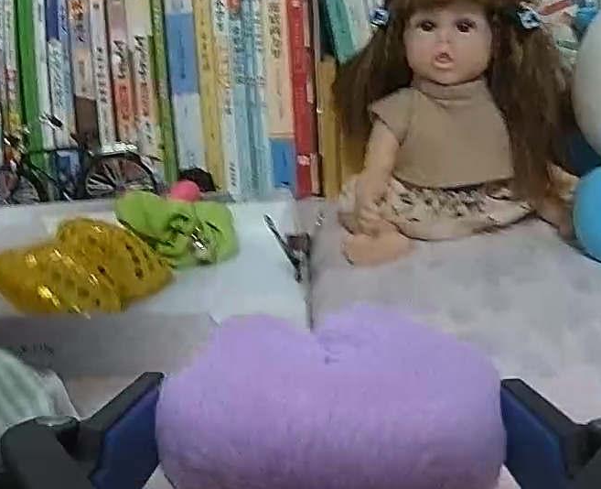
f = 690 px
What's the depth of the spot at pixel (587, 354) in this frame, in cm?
33.1 cm
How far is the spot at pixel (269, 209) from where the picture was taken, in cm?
54.1 cm
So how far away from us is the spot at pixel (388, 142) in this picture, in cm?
51.6 cm
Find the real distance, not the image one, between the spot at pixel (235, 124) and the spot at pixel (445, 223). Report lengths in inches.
9.3 in
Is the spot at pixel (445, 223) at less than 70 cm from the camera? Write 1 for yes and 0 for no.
1
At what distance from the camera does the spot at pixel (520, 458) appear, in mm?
121 mm
